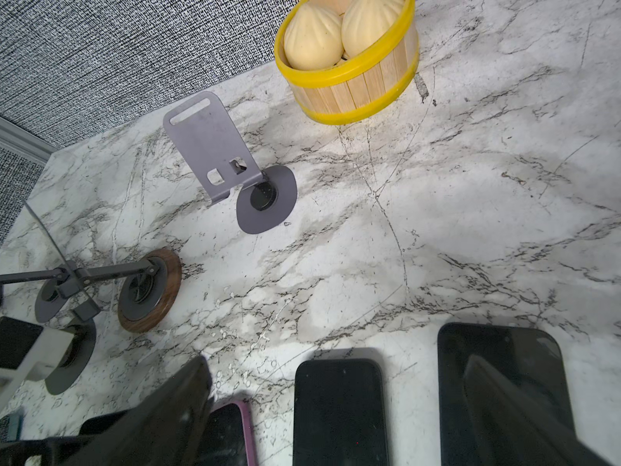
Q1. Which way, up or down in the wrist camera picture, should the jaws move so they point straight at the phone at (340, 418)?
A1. Down.

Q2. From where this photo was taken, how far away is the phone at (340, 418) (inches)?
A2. 7.5 in.

